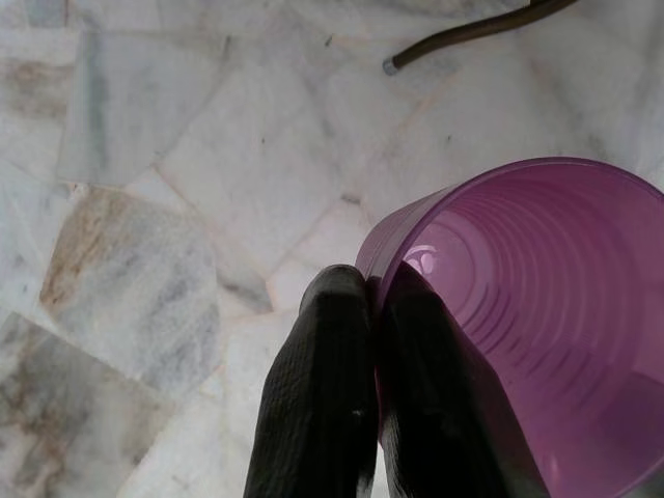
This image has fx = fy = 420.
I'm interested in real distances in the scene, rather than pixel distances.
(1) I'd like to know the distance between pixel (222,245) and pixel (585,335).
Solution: 718 millimetres
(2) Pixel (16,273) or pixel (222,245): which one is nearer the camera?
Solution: Pixel (222,245)
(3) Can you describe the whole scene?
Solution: A dark two-fingered gripper is at the rim of an open, see-through purple cup, seen from above. Below is a pale stone floor with irregular patches of grey and brown. A thin, curved brown object with a greyish tip comes in from the top edge.
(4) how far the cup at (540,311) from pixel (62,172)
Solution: 1011 millimetres
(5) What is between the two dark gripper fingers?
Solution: The rim of a purple cup is between the two fingers.
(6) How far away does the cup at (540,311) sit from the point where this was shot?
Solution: 140 millimetres
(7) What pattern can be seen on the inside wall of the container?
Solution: The inside wall has a series of curved, ring-like ridges.
